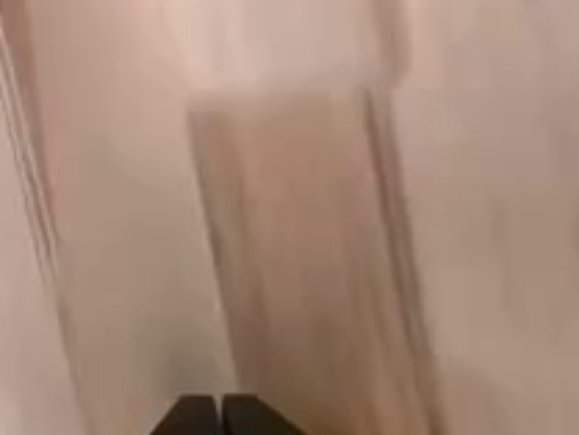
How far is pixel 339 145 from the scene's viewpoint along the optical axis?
14.3 centimetres

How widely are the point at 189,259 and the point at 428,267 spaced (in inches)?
1.90

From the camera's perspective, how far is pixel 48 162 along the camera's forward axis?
18.4 centimetres

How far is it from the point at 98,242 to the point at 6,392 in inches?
2.53

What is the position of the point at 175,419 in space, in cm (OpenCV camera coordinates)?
(-1.2, 2.2, 9.5)

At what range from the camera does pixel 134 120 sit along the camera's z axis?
16.6 cm

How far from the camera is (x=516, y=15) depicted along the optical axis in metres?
0.123

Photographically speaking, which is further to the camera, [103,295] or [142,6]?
[103,295]

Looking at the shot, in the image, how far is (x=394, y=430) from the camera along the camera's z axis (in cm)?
15.4

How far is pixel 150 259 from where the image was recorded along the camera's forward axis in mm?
175

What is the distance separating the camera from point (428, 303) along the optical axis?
0.143m

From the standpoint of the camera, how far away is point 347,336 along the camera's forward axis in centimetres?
15.3

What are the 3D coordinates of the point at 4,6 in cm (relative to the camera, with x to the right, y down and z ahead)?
(-5.8, -4.3, 17.7)

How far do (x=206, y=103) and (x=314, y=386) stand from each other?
53 mm

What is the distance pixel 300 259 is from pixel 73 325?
6.7cm

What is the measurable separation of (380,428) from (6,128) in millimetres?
100

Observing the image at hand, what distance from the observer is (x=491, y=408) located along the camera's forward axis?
0.466ft

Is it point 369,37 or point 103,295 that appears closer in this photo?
point 369,37

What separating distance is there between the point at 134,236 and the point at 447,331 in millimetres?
65

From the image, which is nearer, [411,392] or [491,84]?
[491,84]

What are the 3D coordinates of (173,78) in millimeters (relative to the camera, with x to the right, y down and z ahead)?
(-21, -24, 158)

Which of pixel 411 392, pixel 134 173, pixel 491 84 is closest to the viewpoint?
pixel 491 84

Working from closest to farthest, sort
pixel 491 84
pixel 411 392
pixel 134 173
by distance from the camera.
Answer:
pixel 491 84, pixel 411 392, pixel 134 173
